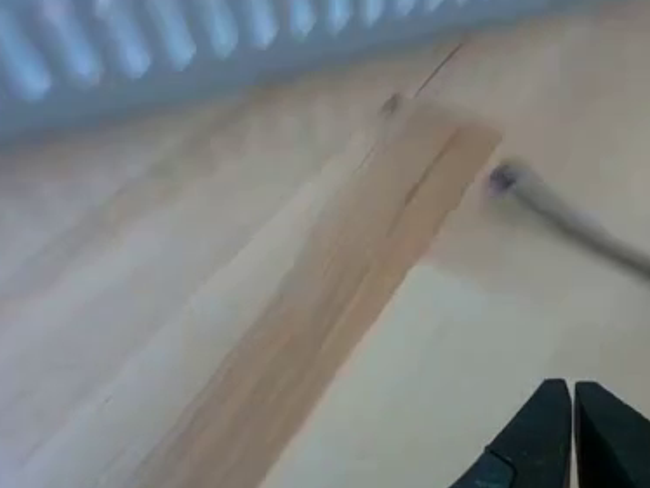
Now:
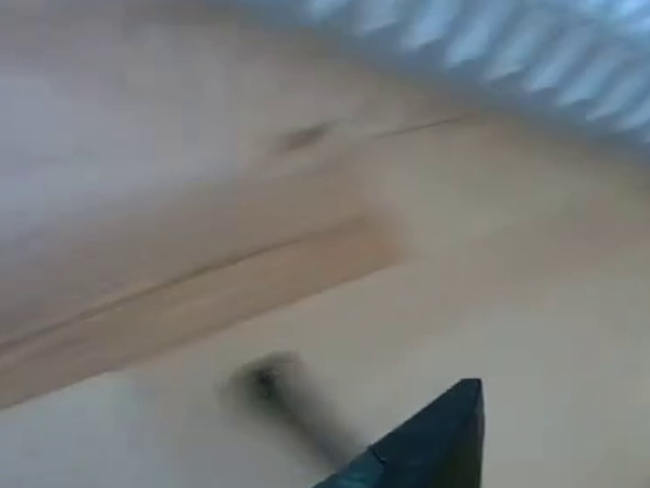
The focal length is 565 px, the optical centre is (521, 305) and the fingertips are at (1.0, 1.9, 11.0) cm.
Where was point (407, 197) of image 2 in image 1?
[475, 101]
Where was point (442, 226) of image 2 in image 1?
[510, 103]
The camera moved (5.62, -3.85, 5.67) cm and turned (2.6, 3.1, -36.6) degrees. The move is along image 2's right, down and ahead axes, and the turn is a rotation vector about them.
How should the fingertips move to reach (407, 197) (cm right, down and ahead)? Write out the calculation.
Match in image 1: (475, 101)
Lens distortion: small
Corrected for the turn = (475, 101) rotated by (-2.6, -3.1, 36.6) degrees = (568, 131)
Parallax in x = 568 - 407 = 161 px
Pixels from centre = 568 - 521 = 47 px
Depth = (focal length * move right - pixels from centre * move ahead) / parallax = (565 * 5.62 - 47 * 5.67) / 161 = (3175.3 - 266.49) / 161 = 2908.81 / 161 = 18.1 cm
Right of the camera = (x - centre x) * depth / focal length = (407 - 521) * 18.1 / 565 = -3.7 cm
Down from the camera = (y - centre y) * depth / focal length = (197 - 305) * 18.1 / 565 = -3.5 cm
From the fingertips = (right, down, depth) - fingertips = (-3.7, -3.5, 18.1) - (1.0, 1.9, 11.0) = (-4.7, -5.4, 7.1) cm
If I closed now, would that point be between the fingertips? no
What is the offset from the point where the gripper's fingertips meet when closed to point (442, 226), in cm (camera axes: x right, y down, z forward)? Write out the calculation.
Match in image 1: (510, 103)
Lens distortion: small
Corrected for the turn = (510, 103) rotated by (-2.6, -3.1, 36.6) degrees = (595, 154)
Parallax in x = 595 - 442 = 153 px
Pixels from centre = 595 - 521 = 74 px
Depth = (focal length * move right - pixels from centre * move ahead) / parallax = (565 * 5.62 - 74 * 5.67) / 153 = (3175.3 - 419.58) / 153 = 2755.72 / 153 = 18.0 cm
Right of the camera = (x - centre x) * depth / focal length = (442 - 521) * 18.0 / 565 = -2.5 cm
Down from the camera = (y - centre y) * depth / focal length = (226 - 305) * 18.0 / 565 = -2.5 cm
From the fingertips = (right, down, depth) - fingertips = (-2.5, -2.5, 18.0) - (1.0, 1.9, 11.0) = (-3.5, -4.4, 7.0) cm
If I closed now, would that point be between the fingertips? no
